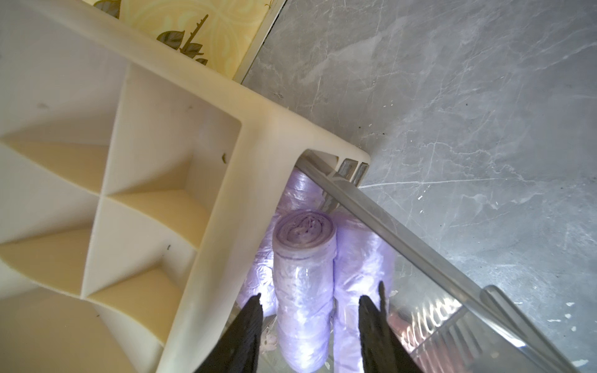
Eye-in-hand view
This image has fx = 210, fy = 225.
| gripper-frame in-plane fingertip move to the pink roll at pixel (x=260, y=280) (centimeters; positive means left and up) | [+3, -3] |
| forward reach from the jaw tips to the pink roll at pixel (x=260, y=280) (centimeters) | 4 |
